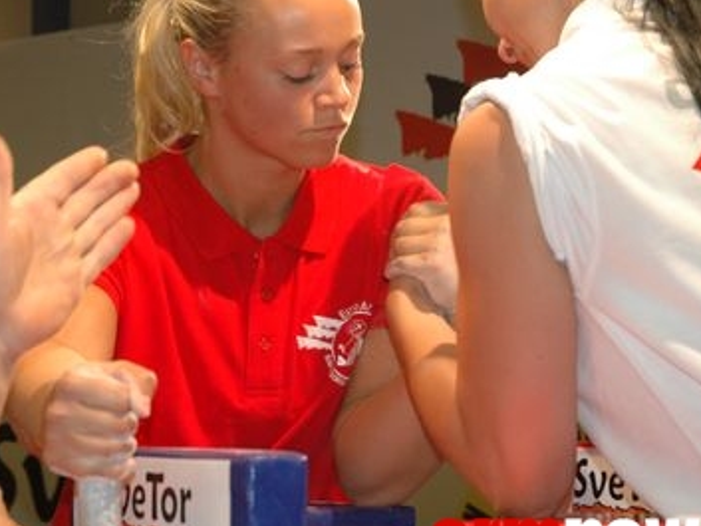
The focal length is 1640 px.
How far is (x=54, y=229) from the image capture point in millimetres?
1256

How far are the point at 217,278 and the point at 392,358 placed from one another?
21 centimetres

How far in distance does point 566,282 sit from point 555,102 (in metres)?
0.14

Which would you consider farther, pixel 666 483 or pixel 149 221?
pixel 149 221

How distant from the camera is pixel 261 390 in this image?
1770mm

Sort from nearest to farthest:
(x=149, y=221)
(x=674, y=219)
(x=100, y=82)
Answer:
(x=674, y=219)
(x=149, y=221)
(x=100, y=82)

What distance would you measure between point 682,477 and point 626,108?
274mm

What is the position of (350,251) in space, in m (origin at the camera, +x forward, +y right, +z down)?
(1.88, 0.00, -0.01)

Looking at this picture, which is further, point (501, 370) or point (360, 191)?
point (360, 191)

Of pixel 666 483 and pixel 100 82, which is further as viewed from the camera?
pixel 100 82

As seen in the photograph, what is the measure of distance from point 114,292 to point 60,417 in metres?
0.58

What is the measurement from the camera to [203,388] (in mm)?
1763

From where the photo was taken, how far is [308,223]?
1.88 m

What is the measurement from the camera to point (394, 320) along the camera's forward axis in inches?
59.7

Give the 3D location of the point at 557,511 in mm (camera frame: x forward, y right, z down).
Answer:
(1333, 167, 201)

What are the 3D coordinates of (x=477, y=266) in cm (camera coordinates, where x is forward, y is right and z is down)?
(127, 10, 0)

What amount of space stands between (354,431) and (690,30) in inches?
26.0

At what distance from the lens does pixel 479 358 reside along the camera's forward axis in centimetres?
127

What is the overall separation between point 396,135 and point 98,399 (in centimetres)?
274

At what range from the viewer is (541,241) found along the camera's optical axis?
1.23 m

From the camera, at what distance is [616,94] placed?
1.23m

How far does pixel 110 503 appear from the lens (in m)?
1.18

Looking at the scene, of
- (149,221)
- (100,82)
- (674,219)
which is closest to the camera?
(674,219)
